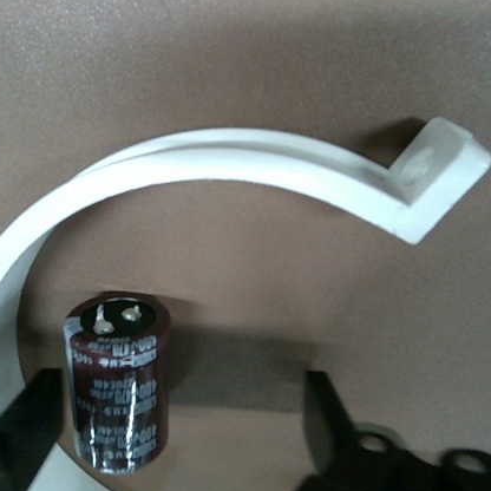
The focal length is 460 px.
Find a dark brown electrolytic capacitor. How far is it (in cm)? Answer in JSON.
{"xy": [119, 381], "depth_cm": 12.3}
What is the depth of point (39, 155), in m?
0.132
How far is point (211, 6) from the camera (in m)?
0.114
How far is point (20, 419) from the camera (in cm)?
12.1
